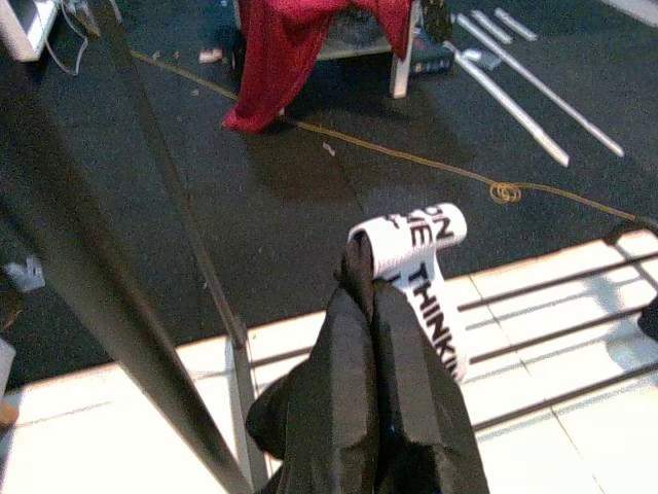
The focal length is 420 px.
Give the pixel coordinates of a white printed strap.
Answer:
[421,268]

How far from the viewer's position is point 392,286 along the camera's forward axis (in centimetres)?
9.4

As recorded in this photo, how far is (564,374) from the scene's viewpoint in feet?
2.733

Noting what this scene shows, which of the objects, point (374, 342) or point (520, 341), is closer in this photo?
point (374, 342)

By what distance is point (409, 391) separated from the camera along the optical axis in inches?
2.56

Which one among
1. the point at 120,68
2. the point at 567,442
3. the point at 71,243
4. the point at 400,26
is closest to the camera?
the point at 71,243

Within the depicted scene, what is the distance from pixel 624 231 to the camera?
1.044 meters

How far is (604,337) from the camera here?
34.98 inches

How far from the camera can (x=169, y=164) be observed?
0.468 metres

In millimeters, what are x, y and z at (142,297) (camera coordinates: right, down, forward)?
(-63, 17, 136)

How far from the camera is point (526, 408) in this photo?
0.785 metres

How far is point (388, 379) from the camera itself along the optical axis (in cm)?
6.8

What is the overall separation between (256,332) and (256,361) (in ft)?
0.235

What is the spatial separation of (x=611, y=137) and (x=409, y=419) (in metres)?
1.595

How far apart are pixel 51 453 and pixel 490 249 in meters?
0.999

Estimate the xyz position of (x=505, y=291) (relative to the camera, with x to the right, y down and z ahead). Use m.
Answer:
(0.397, 0.104, 0.963)

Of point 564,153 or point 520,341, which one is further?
point 564,153

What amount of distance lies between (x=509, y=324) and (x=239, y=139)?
923mm
